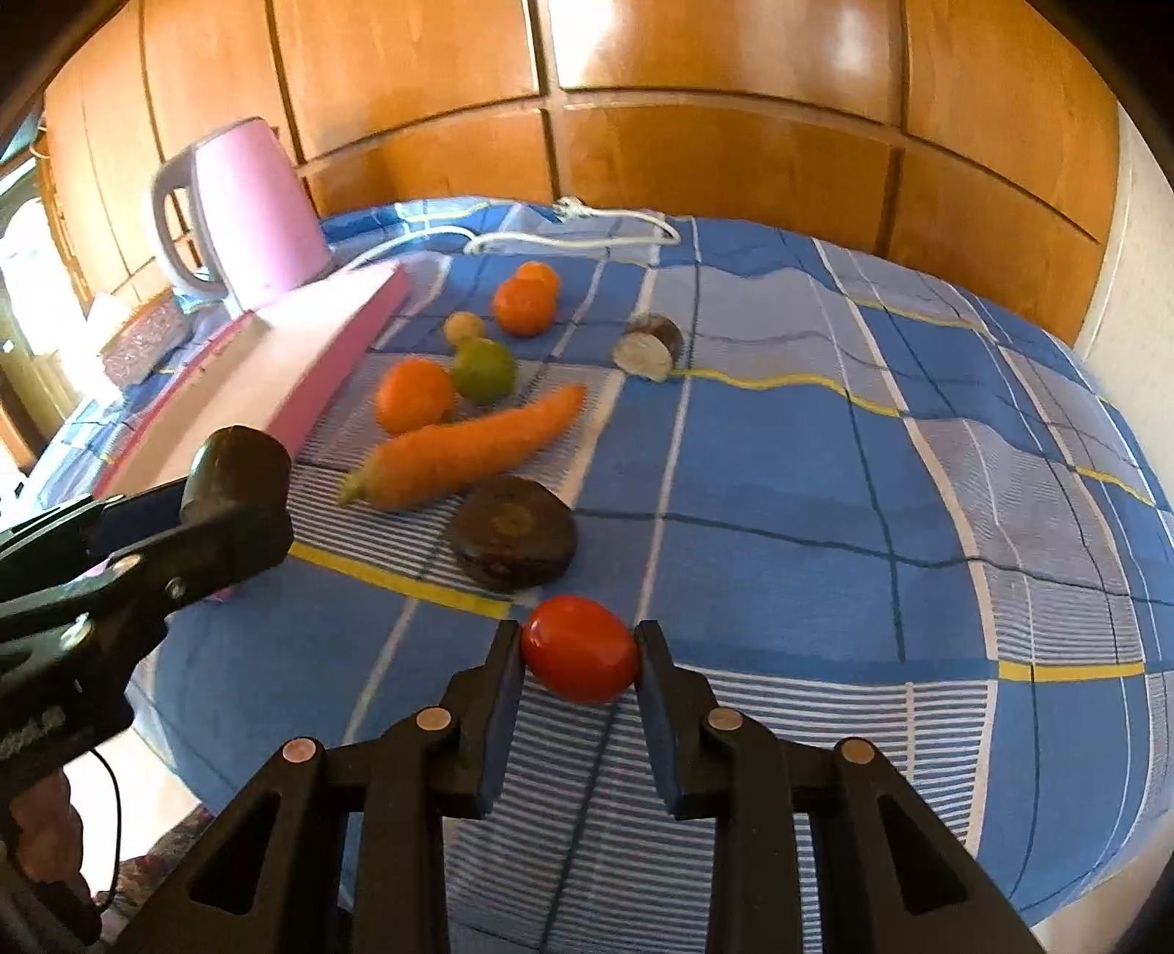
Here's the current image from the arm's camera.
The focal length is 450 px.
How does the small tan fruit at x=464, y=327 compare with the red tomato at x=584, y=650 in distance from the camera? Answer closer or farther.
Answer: Farther
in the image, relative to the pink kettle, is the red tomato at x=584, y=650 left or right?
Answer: Right
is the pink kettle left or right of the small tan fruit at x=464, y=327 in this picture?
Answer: Left
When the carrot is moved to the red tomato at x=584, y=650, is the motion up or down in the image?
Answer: Down
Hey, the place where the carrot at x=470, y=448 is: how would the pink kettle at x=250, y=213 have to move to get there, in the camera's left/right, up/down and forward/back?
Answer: Right 29.3 centimeters / down 28.1 centimeters / back 12.0 centimeters
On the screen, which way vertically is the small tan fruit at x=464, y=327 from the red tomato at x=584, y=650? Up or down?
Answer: Up
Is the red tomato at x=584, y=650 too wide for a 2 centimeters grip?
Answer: Yes
